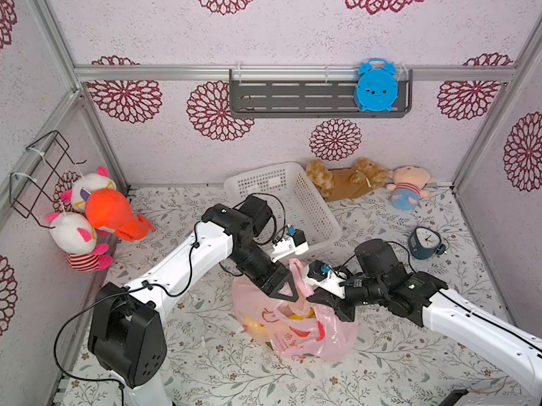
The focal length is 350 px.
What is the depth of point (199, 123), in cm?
109.3
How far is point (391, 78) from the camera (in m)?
0.91
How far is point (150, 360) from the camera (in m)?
0.48
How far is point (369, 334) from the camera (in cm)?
90.2
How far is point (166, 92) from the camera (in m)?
1.01
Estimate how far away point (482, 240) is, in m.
1.16
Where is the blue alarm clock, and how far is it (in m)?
(376, 82), 0.917 m
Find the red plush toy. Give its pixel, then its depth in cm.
(114, 211), 88.8 cm
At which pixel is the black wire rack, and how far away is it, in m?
(32, 184), 0.764 m
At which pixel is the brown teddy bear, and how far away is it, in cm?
(359, 181), 109.1 cm
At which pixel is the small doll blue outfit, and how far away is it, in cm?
(408, 186), 114.2 cm
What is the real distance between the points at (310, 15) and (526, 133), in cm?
65.8
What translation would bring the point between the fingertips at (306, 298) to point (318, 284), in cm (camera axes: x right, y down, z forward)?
1.4, -4.9, -9.7
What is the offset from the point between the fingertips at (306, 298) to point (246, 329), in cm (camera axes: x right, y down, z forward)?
-14.2, 10.6, 12.3
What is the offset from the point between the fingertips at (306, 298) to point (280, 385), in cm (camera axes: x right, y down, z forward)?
-5.7, 21.4, 4.5
